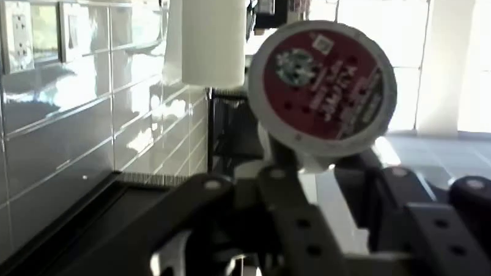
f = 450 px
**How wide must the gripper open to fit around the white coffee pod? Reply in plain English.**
I'd estimate 45 mm.

